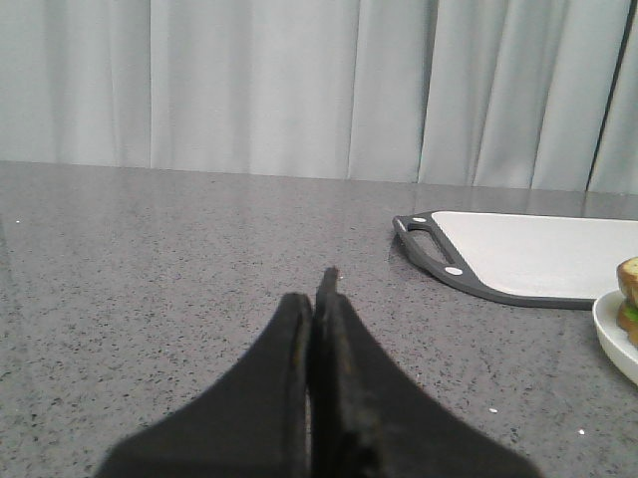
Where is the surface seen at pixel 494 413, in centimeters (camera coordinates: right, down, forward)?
(9.4, 10.6, 26.6)

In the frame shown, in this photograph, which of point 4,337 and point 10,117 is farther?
point 10,117

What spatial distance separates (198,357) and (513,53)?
654 mm

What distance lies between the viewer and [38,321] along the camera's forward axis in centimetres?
33.2

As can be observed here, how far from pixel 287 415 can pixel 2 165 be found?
843mm

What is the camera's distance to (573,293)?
1.323 feet

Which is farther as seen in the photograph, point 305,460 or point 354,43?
point 354,43

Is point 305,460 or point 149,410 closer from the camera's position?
point 305,460

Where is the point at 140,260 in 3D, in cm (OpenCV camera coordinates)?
(-16.0, 3.9, 43.7)

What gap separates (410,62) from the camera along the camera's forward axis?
736 mm

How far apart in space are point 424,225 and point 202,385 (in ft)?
1.159

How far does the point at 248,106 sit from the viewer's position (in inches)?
29.62

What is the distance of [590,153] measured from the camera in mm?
791

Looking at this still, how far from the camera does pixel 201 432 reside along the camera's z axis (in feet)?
0.200

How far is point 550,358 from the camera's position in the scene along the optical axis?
0.322 metres

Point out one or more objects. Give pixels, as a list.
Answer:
- sandwich (628, 294)
- plate (613, 339)

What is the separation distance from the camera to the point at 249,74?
736mm

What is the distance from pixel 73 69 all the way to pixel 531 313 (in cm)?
69.8
